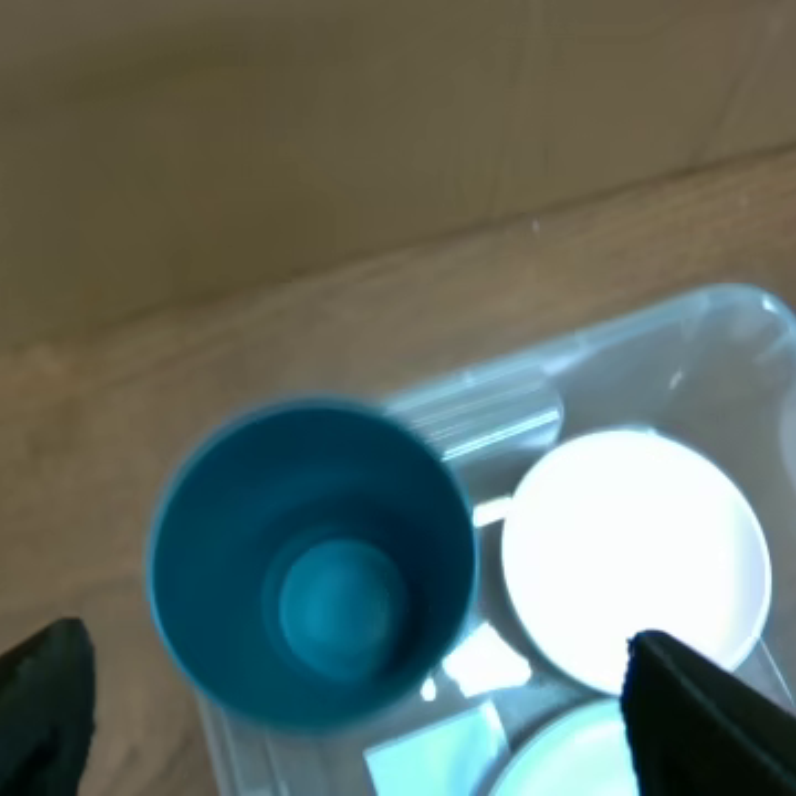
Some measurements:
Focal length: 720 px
> Please indicate whether the robot's gripper is to the left or right of the blue cup at <297, 644> in the image.
Right.
> If the gripper moves 0.2 meters forward, will its fingertips undershoot the blue cup at <297, 644>? (Y/N)
N.
